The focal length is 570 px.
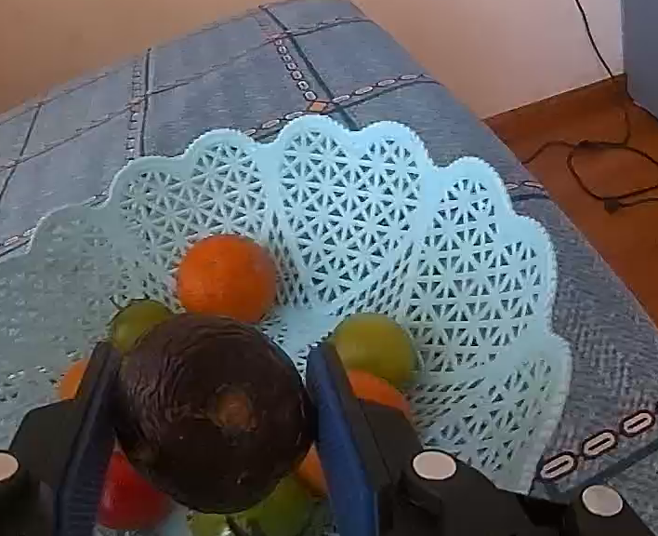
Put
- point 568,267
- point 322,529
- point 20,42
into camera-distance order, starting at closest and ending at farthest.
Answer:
1. point 322,529
2. point 568,267
3. point 20,42

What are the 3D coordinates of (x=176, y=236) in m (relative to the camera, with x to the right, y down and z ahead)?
(-0.067, -0.014, 0.246)

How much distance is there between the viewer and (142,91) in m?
0.441

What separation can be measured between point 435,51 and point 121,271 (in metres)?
1.211

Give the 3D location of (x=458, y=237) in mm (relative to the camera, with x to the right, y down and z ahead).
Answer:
(45, -10, 194)

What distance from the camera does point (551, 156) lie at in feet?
4.529

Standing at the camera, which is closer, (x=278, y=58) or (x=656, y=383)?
(x=656, y=383)

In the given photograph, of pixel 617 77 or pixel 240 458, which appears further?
pixel 617 77

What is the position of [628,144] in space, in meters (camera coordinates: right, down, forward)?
(0.812, -0.298, 1.348)

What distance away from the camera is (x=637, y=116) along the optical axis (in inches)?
55.41

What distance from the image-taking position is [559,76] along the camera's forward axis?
1.398 m

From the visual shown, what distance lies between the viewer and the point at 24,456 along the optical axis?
7.8cm

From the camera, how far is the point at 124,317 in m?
0.212

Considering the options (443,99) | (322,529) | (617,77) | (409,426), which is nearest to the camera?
(409,426)

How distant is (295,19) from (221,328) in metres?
0.416

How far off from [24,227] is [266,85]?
0.633 feet

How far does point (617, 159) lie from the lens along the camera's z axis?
4.325 feet

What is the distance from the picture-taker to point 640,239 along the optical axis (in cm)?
113.4

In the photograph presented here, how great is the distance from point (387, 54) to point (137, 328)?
27.1cm

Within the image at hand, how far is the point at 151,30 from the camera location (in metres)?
1.098

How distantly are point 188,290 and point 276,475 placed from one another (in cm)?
12.0

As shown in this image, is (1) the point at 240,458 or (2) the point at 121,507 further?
(2) the point at 121,507

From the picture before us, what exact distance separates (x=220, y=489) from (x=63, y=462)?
3.4 centimetres
